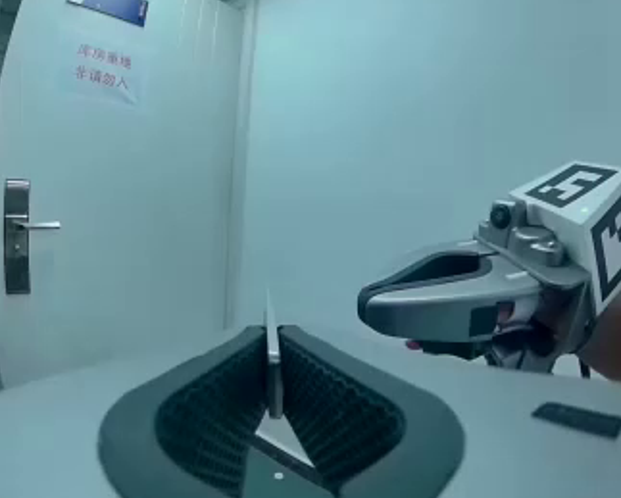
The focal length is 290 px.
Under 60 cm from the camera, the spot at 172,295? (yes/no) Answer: no
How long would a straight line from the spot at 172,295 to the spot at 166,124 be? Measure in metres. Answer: about 0.660 m
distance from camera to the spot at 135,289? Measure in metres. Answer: about 0.940 m
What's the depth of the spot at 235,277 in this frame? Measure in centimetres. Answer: about 125.3 cm
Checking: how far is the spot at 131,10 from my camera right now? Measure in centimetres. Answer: about 67.9 cm
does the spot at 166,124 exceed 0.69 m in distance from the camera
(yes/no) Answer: yes
